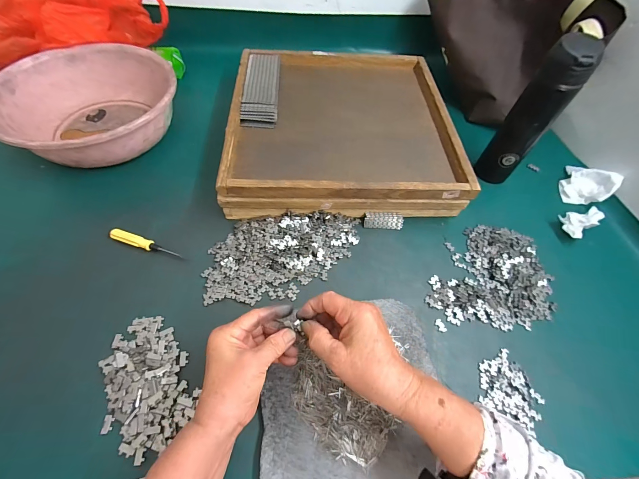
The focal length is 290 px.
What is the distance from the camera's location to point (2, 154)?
531 mm

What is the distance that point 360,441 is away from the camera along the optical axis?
31.8cm

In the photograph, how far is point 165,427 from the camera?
322 mm

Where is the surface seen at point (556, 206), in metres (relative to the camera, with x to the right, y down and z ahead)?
(0.437, -0.060, 0.538)

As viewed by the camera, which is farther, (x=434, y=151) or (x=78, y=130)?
(x=78, y=130)

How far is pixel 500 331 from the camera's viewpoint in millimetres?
405

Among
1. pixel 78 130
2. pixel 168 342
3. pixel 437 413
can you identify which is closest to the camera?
pixel 437 413

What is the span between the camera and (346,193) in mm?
438

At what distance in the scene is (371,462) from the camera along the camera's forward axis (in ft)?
1.023

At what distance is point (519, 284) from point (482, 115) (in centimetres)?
40.8

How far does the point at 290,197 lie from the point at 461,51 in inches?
20.48

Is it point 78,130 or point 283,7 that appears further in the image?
point 283,7

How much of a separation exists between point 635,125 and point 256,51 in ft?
2.435

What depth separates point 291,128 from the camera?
526 mm

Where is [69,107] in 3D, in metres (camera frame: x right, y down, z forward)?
(-0.515, -0.272, 0.601)

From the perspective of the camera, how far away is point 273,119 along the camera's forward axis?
1.740 ft

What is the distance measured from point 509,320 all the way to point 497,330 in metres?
0.024

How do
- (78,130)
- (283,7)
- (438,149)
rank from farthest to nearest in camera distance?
(283,7), (78,130), (438,149)

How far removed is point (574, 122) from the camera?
0.631 meters

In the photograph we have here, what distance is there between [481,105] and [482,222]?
10.96 inches

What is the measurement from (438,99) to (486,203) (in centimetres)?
22.3

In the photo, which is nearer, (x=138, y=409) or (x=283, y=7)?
(x=138, y=409)

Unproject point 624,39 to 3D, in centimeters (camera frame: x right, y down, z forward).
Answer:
(54.4, -35.8, 52.2)
